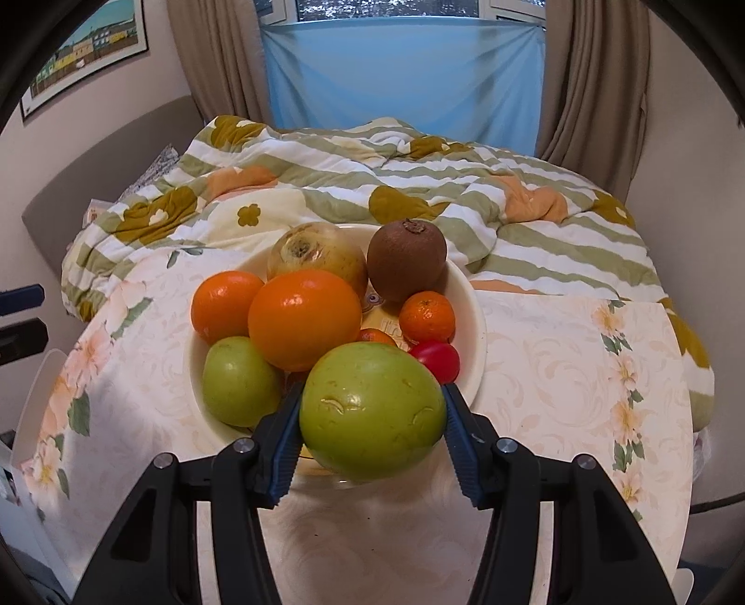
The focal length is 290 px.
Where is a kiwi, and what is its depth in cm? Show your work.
Position in the image: (407, 252)
Edge pixels: (407, 218), (407, 298)
Apparent size = 298 - 218 = 80 px
Real size ≈ 5.1 cm
Distance from the camera = focal length * real size / apparent size = 290 * 5.1 / 80 = 18.5 cm
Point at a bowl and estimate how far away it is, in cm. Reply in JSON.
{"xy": [469, 341], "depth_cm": 16.7}
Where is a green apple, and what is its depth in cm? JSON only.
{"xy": [373, 406], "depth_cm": 8.4}
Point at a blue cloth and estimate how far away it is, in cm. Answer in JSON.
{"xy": [438, 78], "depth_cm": 90.7}
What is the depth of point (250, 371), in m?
0.14
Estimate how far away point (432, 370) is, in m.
0.15
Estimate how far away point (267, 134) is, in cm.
75.5
